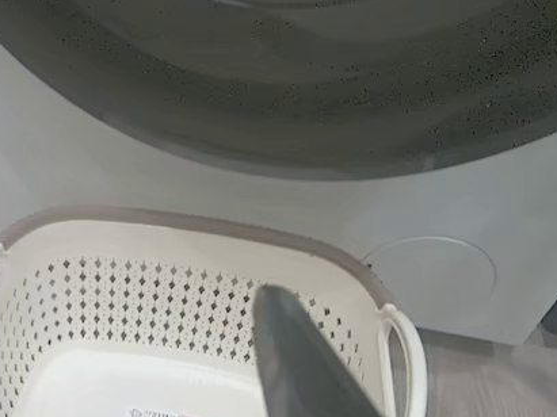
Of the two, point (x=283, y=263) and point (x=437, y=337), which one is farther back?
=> point (x=437, y=337)
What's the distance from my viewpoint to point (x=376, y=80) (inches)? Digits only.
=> 17.9
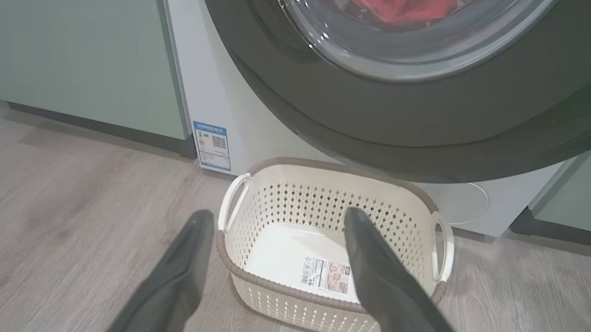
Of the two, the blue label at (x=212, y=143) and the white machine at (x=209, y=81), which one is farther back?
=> blue label
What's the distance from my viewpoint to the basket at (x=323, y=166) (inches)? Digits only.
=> 22.3
